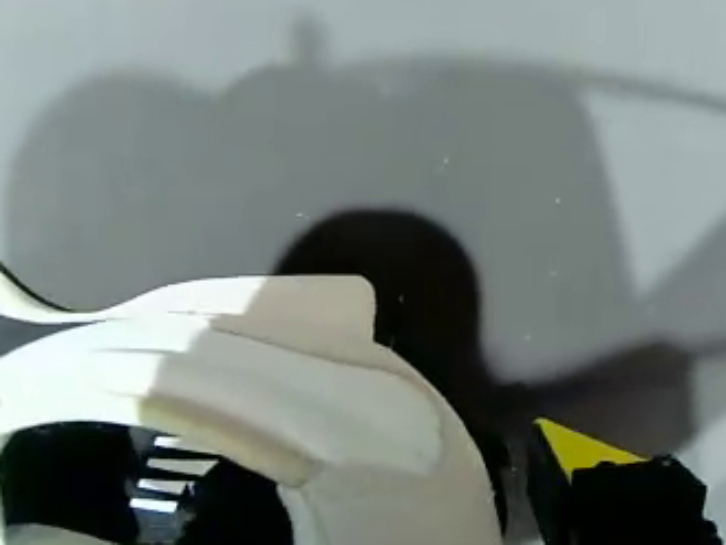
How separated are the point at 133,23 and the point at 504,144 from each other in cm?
14.9

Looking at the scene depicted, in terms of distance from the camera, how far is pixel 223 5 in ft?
0.48

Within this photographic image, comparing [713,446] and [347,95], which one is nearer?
[347,95]

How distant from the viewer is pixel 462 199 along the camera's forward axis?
15.6cm

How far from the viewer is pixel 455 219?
0.514 feet

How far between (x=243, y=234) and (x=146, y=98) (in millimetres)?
63

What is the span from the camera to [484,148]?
0.509ft

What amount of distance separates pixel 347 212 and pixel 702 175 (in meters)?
0.15

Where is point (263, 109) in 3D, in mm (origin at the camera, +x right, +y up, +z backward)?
(-36, 54, -150)

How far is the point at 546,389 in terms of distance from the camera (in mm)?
163

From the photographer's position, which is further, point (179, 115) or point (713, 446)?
point (713, 446)

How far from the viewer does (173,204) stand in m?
0.15

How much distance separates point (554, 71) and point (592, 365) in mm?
116

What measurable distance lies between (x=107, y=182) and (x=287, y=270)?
0.248 ft

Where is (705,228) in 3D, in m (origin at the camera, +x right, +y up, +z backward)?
(0.146, 0.018, -0.162)

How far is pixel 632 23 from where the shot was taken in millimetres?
154

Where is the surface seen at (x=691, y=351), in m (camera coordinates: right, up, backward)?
(0.142, -0.038, -0.167)

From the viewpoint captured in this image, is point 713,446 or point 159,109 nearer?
point 159,109

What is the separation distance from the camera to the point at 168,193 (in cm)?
15.1

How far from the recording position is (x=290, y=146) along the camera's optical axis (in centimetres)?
15.2

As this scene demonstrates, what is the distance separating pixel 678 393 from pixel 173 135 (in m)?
0.23
